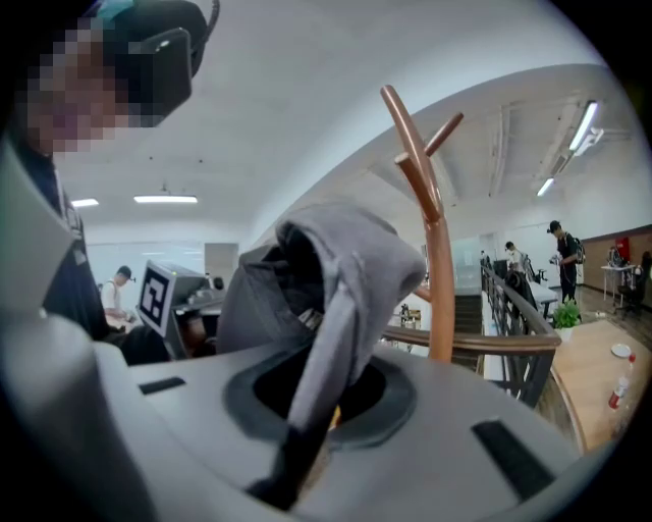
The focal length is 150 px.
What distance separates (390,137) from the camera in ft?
2.64

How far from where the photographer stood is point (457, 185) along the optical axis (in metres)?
3.42

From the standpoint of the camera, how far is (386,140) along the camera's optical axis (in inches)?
32.85

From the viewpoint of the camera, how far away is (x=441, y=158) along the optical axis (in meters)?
2.58

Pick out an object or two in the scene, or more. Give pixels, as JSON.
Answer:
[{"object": "coat rack", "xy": [438, 276]}]

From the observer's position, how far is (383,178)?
365.1 centimetres

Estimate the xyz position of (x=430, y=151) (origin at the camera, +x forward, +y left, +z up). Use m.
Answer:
(0.185, -0.166, 0.174)

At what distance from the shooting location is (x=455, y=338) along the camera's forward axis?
544 mm

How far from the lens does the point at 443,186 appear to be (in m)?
3.56

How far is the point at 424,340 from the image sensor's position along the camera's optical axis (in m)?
0.65
